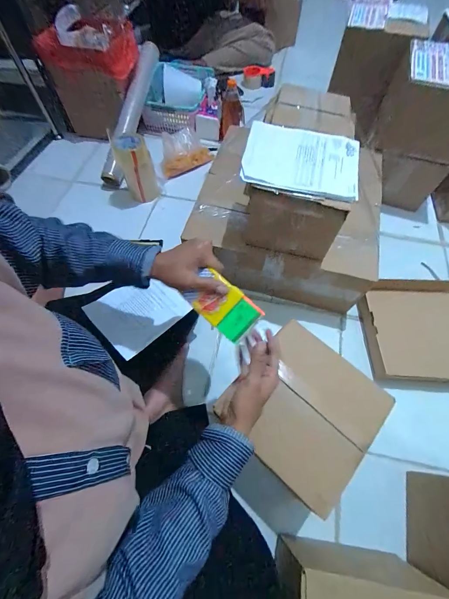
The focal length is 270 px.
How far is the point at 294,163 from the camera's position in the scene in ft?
1.603

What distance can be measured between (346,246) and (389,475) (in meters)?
0.499

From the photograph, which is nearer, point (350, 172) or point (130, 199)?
point (350, 172)

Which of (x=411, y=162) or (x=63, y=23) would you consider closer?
(x=411, y=162)

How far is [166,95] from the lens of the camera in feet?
4.046

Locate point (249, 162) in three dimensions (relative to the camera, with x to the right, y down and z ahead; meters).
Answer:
(0.044, -0.247, 0.488)

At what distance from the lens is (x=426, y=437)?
0.603 meters

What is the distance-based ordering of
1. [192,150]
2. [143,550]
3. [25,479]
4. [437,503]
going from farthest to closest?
[192,150]
[437,503]
[143,550]
[25,479]

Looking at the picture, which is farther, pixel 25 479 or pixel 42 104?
pixel 42 104

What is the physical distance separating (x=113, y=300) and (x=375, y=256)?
578 millimetres

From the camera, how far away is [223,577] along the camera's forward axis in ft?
1.354

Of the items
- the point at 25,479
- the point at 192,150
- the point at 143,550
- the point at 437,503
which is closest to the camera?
the point at 25,479

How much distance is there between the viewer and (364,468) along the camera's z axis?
0.582m

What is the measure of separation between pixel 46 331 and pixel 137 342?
0.864 ft

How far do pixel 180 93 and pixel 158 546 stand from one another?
150.5 centimetres

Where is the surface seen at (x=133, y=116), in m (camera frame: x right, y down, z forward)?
(-0.378, -0.762, 1.123)

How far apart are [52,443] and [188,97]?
4.676ft

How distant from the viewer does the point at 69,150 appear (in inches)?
41.77

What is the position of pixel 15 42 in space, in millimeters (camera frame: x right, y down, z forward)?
(-732, -904, 949)

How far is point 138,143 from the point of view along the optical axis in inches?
32.29

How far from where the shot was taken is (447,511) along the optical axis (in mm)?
453

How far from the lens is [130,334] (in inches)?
20.78

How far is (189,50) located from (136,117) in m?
0.988
